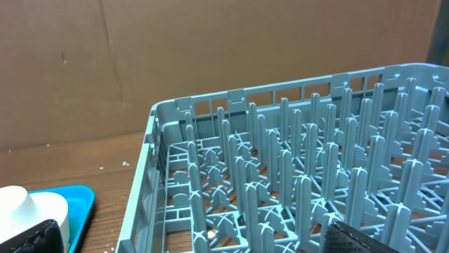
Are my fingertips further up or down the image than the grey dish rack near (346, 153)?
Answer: Down.
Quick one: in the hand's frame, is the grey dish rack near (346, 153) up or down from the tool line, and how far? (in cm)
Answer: down: 10.7
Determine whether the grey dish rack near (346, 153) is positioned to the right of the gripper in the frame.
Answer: Yes.
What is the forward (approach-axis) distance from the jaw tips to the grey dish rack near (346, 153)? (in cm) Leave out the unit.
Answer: 25.8
